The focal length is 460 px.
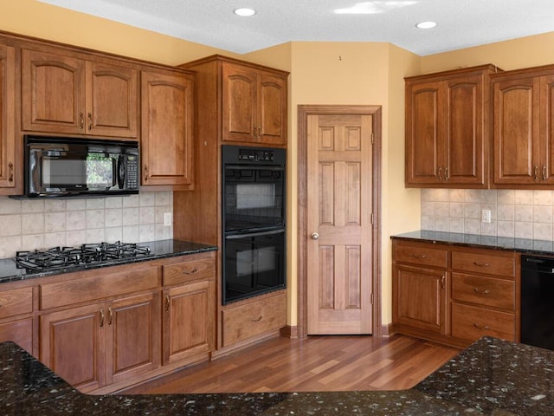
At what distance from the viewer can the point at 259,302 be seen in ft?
13.2

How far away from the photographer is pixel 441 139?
4.18m

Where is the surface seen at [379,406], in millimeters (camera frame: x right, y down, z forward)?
(224, 432, 1007)

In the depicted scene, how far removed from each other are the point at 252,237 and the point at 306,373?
1182 millimetres

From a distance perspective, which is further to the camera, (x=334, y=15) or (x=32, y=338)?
(x=334, y=15)

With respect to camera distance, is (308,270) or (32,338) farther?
(308,270)

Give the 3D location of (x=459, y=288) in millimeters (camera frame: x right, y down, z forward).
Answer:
(1544, 678, 3908)

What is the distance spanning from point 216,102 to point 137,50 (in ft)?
2.66

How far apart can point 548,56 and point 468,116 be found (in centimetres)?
81

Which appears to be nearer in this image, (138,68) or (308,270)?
(138,68)

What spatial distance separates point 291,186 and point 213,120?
0.98 meters

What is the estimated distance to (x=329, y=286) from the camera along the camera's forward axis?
13.9 ft

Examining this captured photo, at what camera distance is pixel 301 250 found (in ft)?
13.8

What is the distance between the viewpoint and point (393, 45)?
4.28 m

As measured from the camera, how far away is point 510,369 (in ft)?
4.02

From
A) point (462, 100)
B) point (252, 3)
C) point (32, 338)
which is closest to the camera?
point (32, 338)

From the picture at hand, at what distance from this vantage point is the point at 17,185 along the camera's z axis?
113 inches

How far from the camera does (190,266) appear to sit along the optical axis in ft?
11.4

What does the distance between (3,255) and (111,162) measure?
93 centimetres

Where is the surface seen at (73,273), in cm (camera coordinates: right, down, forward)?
(-124, 40, 280)

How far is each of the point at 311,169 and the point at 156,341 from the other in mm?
1969

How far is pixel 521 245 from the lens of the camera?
12.1 feet

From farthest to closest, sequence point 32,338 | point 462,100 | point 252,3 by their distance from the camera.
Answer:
point 462,100 > point 252,3 > point 32,338
